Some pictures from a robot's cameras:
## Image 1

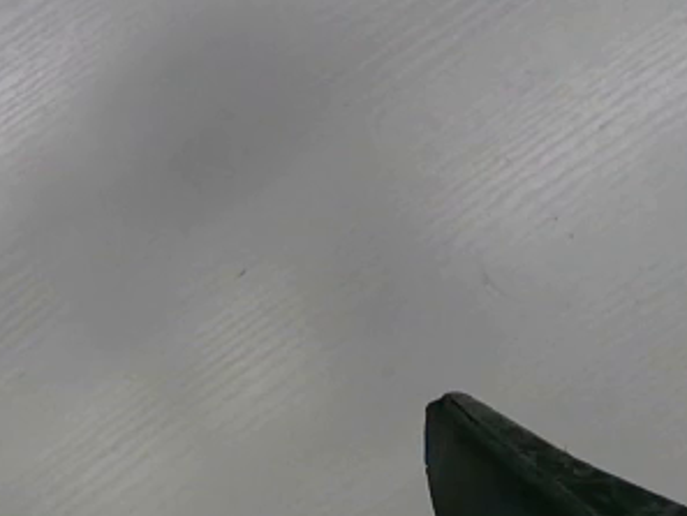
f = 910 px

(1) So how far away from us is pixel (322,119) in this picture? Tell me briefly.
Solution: Maybe 11 inches.
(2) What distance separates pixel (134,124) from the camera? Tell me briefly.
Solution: Roughly 11 inches.
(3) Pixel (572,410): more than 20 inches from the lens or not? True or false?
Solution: false
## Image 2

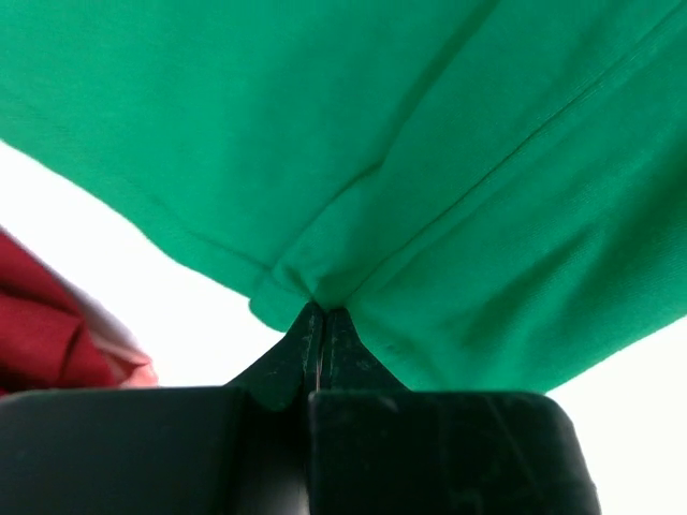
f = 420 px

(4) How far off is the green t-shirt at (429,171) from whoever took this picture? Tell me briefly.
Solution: It's roughly 5 inches from the lens.
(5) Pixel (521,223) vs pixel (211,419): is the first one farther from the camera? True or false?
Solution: true
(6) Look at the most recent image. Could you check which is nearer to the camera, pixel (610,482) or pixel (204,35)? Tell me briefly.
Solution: Pixel (204,35) is the nearer one.
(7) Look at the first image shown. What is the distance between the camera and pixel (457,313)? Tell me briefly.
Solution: 12 inches or so.
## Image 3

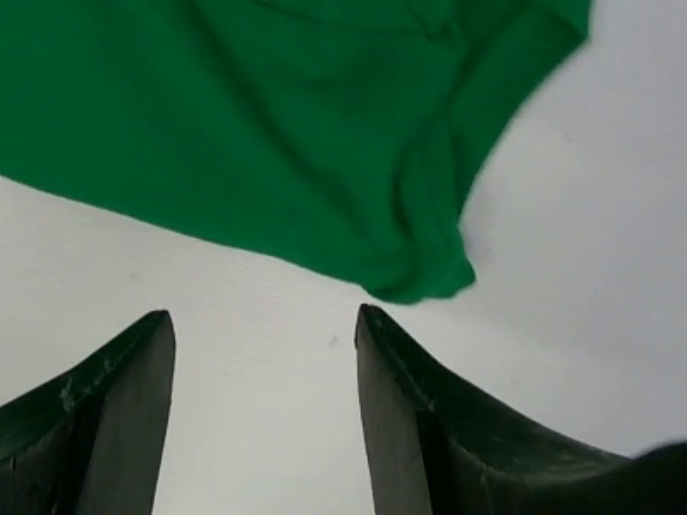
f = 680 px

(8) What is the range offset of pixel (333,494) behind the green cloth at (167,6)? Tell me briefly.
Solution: By about 5 inches.
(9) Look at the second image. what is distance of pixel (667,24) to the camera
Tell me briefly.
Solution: It's 4 inches away.
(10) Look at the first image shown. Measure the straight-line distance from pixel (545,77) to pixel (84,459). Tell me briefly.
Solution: The distance is about 8 inches.
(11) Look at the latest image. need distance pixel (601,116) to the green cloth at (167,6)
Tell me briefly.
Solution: My estimate is 6 inches.
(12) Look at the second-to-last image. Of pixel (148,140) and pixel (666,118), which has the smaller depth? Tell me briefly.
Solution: Should be pixel (666,118).
